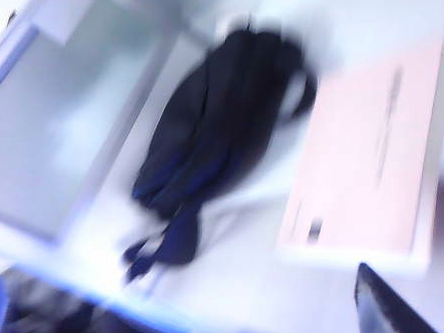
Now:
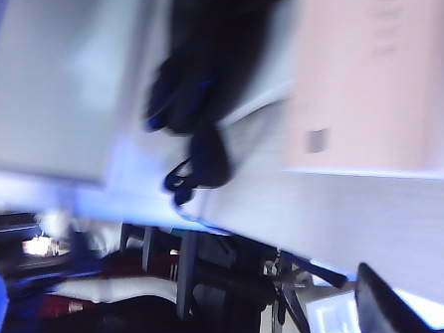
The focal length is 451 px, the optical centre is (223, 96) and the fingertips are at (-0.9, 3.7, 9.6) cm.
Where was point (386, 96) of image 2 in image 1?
[374, 206]
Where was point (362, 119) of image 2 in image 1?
[353, 218]
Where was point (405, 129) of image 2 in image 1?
[390, 228]
